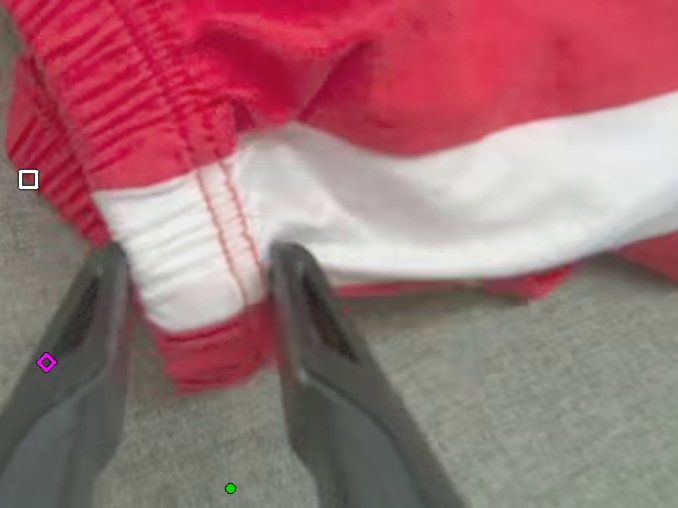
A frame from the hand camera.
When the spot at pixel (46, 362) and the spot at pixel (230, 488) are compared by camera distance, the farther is the spot at pixel (230, 488).
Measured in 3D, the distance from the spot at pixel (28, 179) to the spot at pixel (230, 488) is 0.07 m.
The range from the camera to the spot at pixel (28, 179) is 0.13 m.
